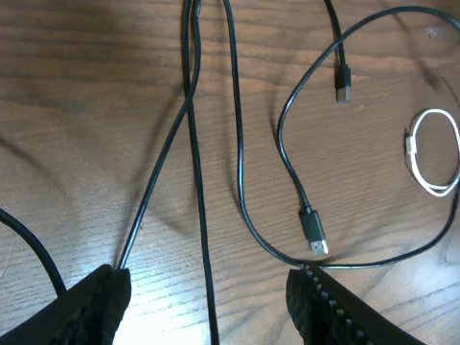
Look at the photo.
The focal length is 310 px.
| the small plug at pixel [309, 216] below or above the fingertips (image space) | Above. |
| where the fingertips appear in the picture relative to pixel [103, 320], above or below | Above. |
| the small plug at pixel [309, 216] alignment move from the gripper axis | Right: 8.8 centimetres; down: 8.4 centimetres. |
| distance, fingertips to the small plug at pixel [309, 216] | 20.2 centimetres. |
